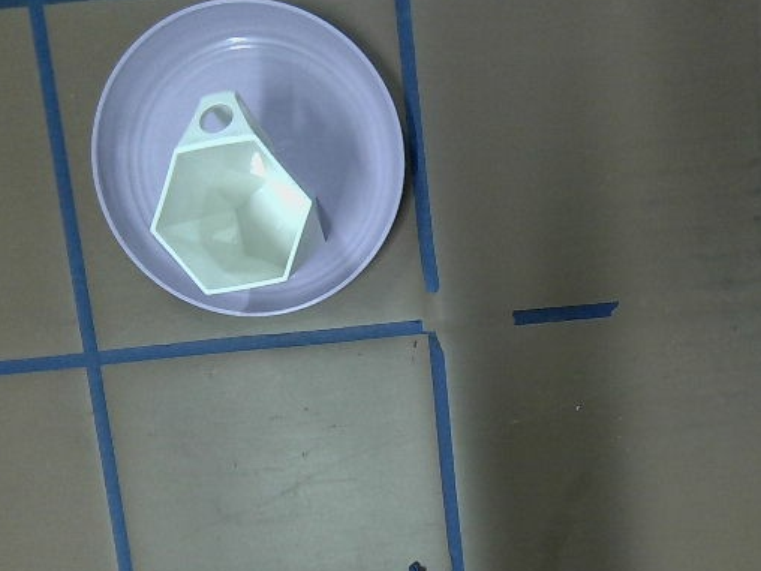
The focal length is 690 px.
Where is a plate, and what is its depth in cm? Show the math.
Pixel: (310, 89)
Opposite edges: (92, 157), (403, 157)
Span in the image = 403 - 92 = 311 px
True span ≈ 20.2 cm
Distance = focal length * true span / span in the image = 690 * 20.2 / 311 = 44.8 cm
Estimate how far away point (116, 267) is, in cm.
48.1
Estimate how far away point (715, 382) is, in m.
0.501
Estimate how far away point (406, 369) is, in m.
0.494
